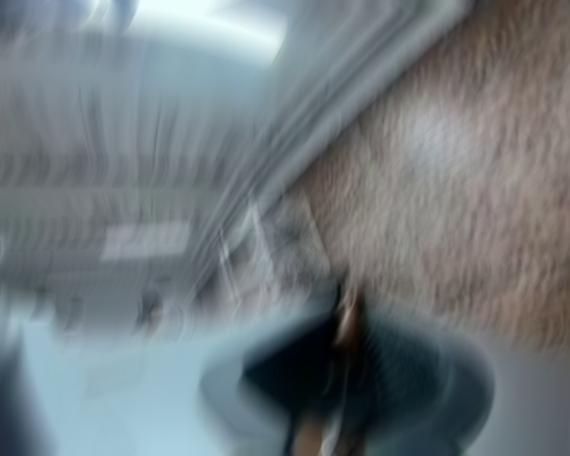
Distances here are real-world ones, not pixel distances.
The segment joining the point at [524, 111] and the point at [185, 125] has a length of 2.82 metres.
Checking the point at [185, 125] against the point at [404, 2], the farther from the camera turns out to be the point at [185, 125].
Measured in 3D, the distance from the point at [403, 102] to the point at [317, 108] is 0.95 metres.
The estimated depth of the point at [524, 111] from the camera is 0.64 metres.
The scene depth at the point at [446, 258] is 1.18 metres.
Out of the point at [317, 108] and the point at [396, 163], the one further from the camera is the point at [317, 108].
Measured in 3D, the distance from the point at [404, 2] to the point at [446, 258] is 1.76 metres.
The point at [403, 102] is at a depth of 1.27 metres.
